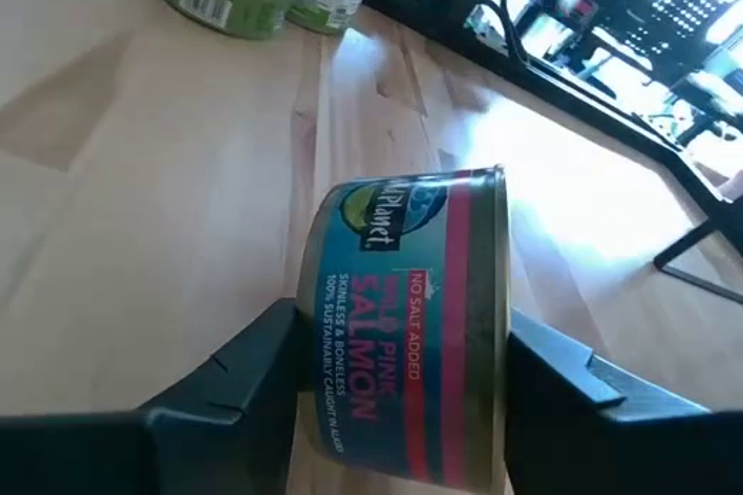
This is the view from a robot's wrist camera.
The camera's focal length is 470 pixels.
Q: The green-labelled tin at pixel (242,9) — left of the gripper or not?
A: yes
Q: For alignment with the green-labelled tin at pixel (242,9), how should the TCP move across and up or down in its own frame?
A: left 7.6 cm, then up 8.8 cm
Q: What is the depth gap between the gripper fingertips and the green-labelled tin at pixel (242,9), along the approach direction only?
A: 20.8 cm
